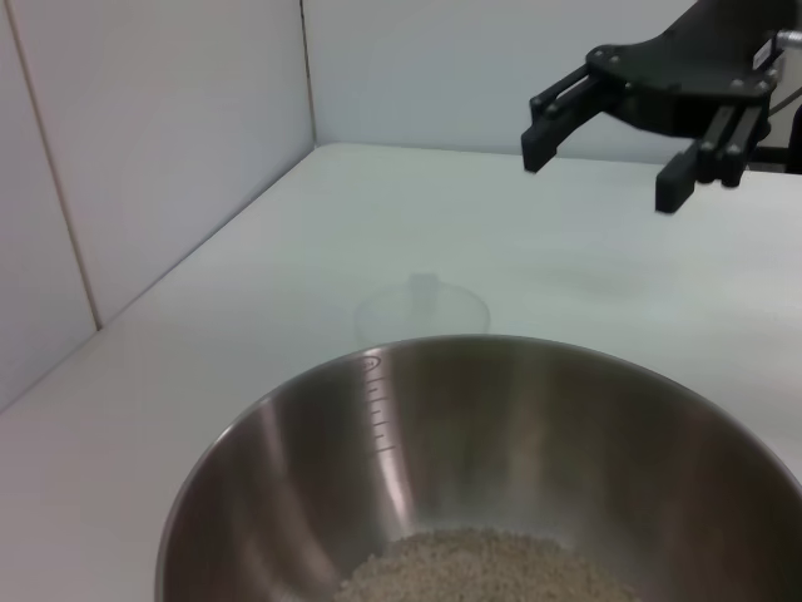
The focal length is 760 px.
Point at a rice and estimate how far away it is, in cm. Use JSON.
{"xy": [490, 571], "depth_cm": 34.8}
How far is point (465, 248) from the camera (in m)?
0.622
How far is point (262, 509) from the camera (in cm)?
31.8
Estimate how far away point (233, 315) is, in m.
0.553
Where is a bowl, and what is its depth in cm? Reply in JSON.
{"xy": [414, 463], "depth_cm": 36.5}
